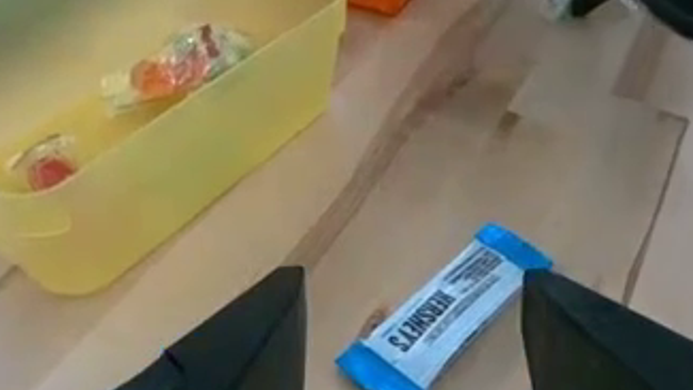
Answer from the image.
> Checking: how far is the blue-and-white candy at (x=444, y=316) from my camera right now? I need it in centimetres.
25.7 centimetres
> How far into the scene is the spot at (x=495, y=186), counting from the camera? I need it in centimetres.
32.2 centimetres
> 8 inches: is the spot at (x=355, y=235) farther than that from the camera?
yes
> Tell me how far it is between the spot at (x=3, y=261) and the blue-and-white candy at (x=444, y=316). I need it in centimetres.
18.1 centimetres
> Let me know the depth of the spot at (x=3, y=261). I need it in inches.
11.2 inches
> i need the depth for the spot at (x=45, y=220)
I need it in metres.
0.232 metres
